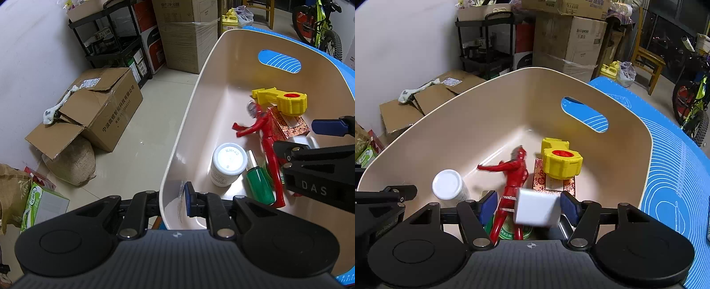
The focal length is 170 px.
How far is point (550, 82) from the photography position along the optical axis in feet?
0.762

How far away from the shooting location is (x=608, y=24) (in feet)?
2.498

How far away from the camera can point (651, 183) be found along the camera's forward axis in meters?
0.258

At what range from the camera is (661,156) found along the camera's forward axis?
11.85 inches

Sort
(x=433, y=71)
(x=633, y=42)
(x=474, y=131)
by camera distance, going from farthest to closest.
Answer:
1. (x=633, y=42)
2. (x=433, y=71)
3. (x=474, y=131)

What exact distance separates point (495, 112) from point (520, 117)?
62mm

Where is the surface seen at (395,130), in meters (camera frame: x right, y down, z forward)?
(-0.581, -0.111, 0.523)

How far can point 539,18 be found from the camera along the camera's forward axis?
67.3 cm

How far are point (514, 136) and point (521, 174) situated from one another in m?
0.108

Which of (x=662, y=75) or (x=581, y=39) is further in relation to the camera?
(x=662, y=75)

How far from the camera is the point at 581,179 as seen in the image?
257 millimetres

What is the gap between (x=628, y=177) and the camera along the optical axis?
17.0cm

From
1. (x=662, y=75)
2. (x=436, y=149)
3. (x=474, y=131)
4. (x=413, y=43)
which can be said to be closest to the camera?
(x=436, y=149)

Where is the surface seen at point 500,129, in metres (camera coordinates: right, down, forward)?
(-0.051, -0.044, 0.261)

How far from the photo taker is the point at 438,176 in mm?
170

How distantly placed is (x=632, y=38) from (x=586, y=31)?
1.109m

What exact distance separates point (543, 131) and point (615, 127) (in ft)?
0.423

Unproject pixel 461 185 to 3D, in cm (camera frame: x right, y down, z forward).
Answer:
(-7.7, 3.2, 16.9)

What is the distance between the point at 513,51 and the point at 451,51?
428mm

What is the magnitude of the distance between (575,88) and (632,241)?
214 millimetres

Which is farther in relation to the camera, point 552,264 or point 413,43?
point 413,43

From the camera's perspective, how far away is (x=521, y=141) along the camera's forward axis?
291 mm
